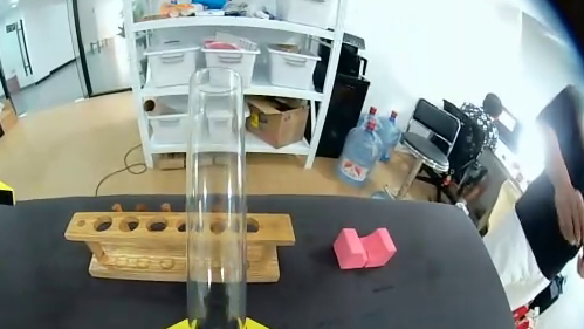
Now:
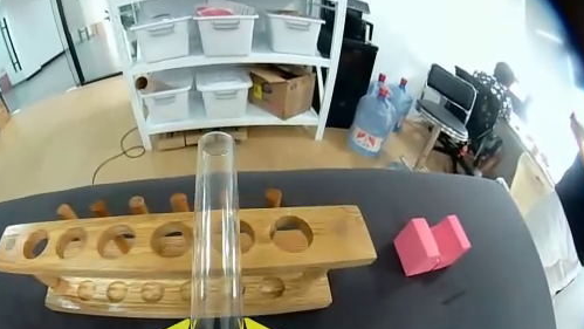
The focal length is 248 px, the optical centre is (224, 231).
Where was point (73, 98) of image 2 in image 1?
[80, 109]
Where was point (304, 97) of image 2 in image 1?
[297, 128]
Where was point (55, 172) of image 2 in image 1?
[60, 180]
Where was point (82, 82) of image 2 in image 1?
[90, 94]
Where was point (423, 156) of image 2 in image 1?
[405, 185]
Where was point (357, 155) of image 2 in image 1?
[343, 183]
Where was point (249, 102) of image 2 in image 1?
[246, 130]
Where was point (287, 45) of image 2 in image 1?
[284, 79]
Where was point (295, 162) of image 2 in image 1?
[284, 188]
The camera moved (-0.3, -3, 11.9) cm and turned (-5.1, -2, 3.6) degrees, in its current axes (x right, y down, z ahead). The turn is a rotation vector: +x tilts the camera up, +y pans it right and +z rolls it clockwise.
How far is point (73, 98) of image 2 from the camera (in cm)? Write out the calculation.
Match in image 1: (80, 109)
Lens distortion: too large to triangulate
Estimated depth ≈ 224.0 cm
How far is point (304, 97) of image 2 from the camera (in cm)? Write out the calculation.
Match in image 1: (297, 128)
Lens distortion: too large to triangulate
Estimated depth ≈ 131.9 cm
